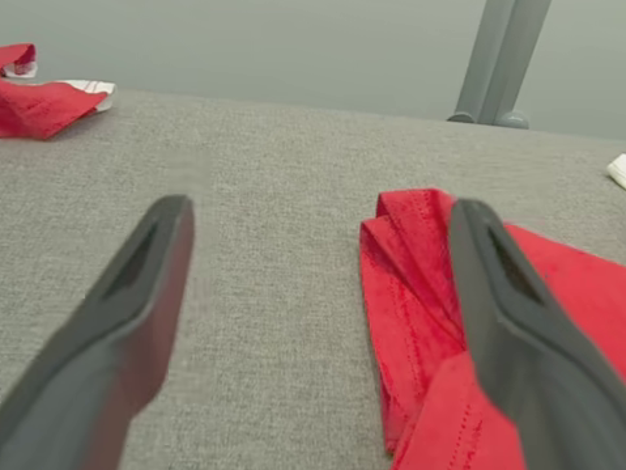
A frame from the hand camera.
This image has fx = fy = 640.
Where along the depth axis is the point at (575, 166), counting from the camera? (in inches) 15.6
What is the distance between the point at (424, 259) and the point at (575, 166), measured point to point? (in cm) 18.6
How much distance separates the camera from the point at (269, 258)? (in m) 0.276
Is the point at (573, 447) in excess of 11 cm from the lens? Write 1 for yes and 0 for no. 0
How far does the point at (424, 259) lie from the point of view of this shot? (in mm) 263
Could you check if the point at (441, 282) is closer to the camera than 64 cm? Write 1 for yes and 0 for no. 1
